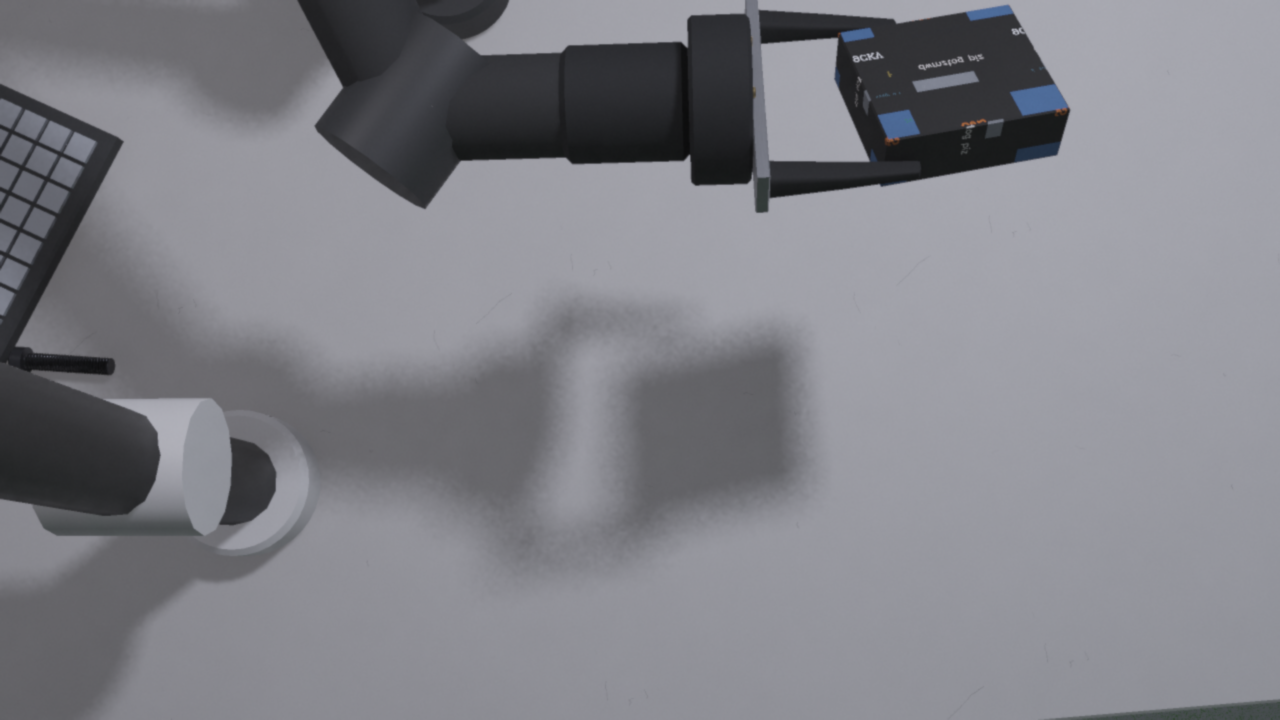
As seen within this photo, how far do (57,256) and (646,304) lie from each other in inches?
15.55

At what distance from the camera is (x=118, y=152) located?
88.1cm

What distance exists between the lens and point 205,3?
895 millimetres

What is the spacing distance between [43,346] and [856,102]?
579mm

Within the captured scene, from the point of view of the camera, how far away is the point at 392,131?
566mm

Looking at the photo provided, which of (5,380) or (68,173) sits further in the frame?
(68,173)

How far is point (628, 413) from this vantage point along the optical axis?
845 millimetres

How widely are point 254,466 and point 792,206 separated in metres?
0.382

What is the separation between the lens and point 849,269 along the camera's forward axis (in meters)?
0.854

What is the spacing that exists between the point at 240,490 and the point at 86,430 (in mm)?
202

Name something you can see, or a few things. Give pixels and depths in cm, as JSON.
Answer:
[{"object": "box", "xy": [950, 92], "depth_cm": 56.6}]

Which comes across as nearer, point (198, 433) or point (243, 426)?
point (198, 433)

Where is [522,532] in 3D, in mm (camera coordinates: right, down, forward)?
(-76, 112, 835)

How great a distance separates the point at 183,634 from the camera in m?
0.832

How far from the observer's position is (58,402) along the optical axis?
1.740 ft

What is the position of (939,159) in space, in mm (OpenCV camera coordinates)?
(131, -88, 566)

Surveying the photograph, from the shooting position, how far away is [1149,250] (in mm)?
850

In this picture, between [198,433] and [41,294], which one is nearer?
[198,433]
